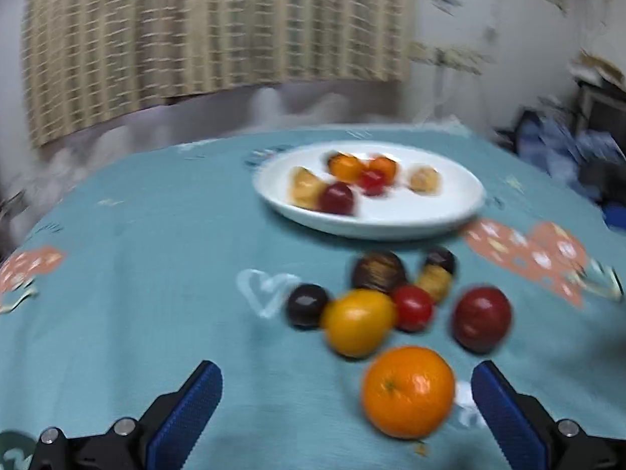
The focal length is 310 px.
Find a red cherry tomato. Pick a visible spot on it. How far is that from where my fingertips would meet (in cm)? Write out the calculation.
Where the fingertips would meet: at (344, 354), depth ~ 13.1 cm
Red cherry tomato: at (413, 303), depth ~ 18.6 cm
Forward = object depth - fingertip depth = 18.6 - 13.1 = 5.5 cm
Right of the fingertips ~ 4.3 cm
Down from the fingertips ~ -1.7 cm
Distance = sqrt(forward**2 + right**2 + down**2) = sqrt(5.5**2 + 4.3**2 + (-1.7)**2) = 7.2 cm
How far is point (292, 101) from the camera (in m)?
0.979
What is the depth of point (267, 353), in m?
0.180
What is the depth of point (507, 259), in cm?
26.0
